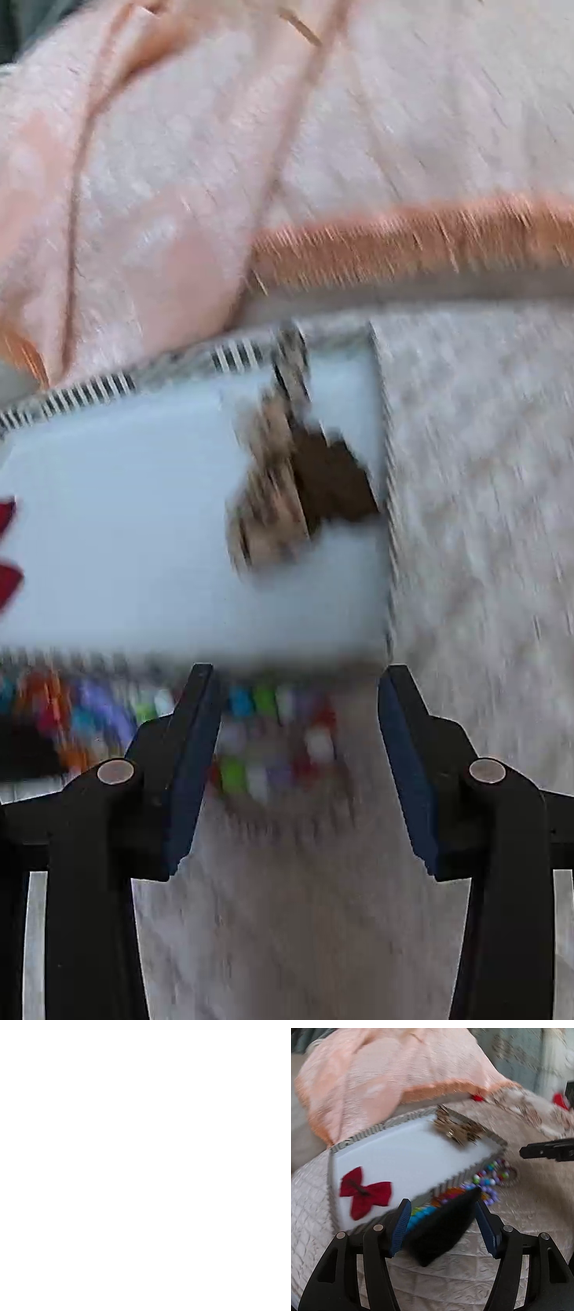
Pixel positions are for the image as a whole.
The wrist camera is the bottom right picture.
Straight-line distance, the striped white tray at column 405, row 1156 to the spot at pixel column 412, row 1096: 24.5 centimeters.
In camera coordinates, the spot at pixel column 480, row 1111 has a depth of 41.5 centimeters.
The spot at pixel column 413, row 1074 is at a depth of 34.0 centimeters.
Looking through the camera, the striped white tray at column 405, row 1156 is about 26.0 centimeters away.
